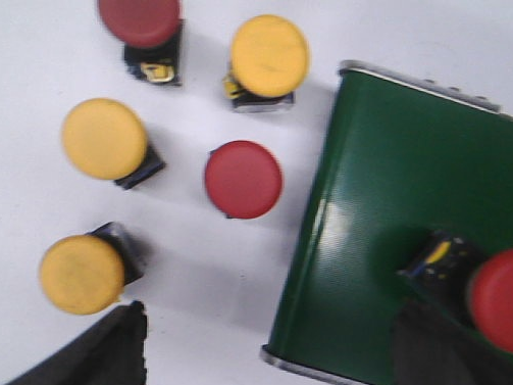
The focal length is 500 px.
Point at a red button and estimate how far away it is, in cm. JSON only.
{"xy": [243, 173], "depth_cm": 23.8}
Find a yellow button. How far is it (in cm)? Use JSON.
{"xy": [269, 53], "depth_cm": 23.8}
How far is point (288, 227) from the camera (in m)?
0.317
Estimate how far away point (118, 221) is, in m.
0.308
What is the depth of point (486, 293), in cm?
19.8
